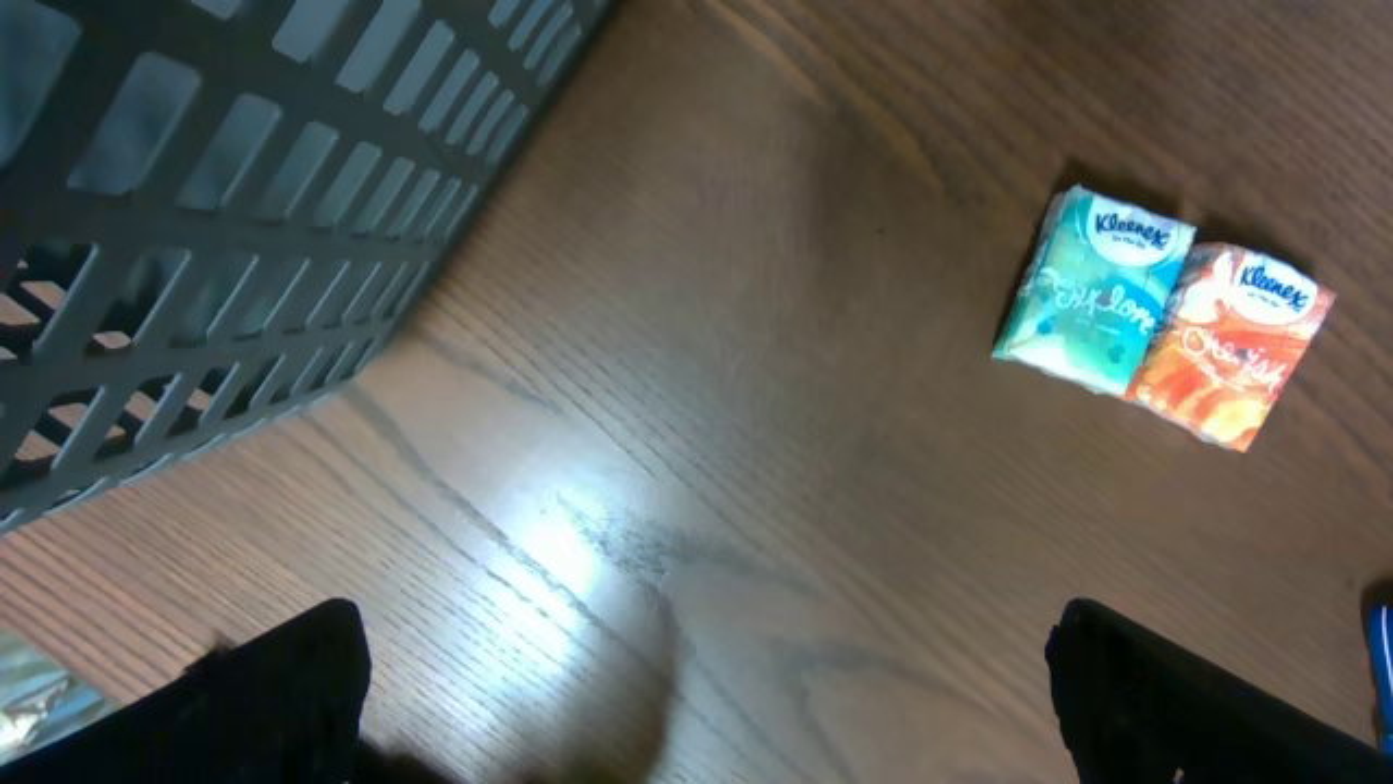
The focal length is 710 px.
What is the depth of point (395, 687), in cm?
35.1
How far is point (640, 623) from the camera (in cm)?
34.0
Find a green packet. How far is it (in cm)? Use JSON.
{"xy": [1085, 319], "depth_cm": 28.4}
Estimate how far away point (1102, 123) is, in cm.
30.4
